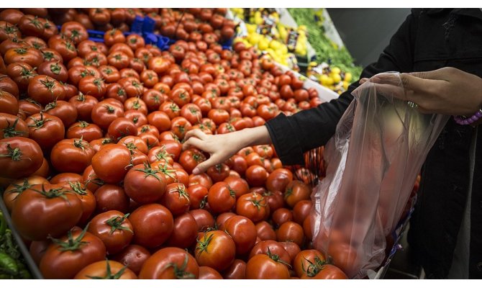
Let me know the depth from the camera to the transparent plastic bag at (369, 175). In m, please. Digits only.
0.556

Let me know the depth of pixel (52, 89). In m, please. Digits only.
0.672

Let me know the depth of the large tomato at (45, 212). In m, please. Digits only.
0.420

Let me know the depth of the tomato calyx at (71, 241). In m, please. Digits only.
0.423

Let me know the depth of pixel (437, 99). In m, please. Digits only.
0.467

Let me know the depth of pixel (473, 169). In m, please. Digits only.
0.599

